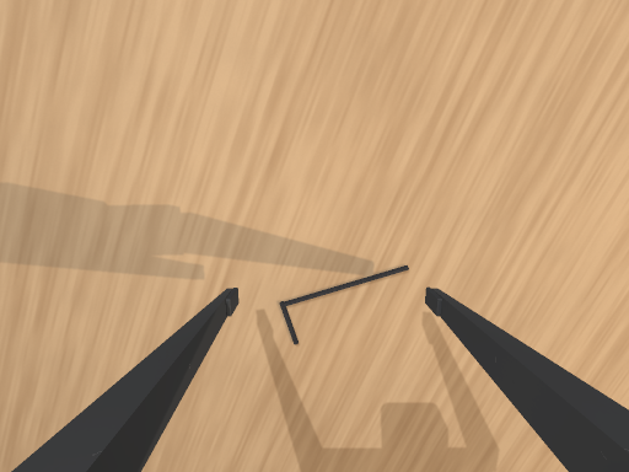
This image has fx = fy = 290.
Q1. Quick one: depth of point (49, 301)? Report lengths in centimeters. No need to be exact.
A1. 17 centimeters

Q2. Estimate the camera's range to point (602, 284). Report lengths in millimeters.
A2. 189 millimeters

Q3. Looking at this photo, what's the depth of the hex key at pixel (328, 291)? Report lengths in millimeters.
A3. 178 millimeters

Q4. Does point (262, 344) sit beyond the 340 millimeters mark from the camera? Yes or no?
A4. no

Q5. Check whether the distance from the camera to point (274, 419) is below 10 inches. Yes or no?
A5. yes

